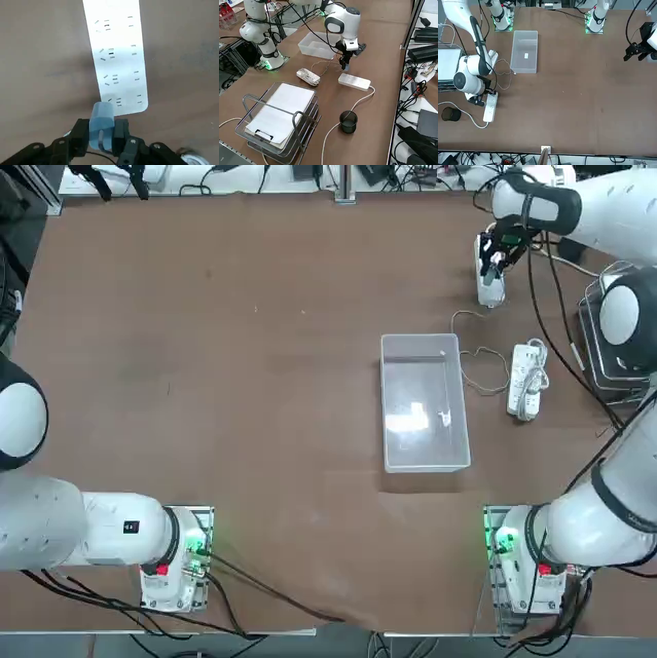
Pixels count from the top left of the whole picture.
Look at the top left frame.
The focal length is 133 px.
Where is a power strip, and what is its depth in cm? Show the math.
Location: (116, 56)
Endpoints: (93, 58), (143, 53)
Size in the image = √((143 − 93)² + (58 − 53)²) = 50 px
Real size ≈ 8.0 cm
Depth = focal length × real size ÷ size in the image = 133 × 8.0 ÷ 50 = 21.3 cm
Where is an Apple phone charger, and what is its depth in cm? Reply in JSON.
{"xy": [101, 125], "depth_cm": 13.1}
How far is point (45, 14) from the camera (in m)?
0.210
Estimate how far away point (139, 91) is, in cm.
22.6
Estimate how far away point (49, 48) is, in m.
0.224
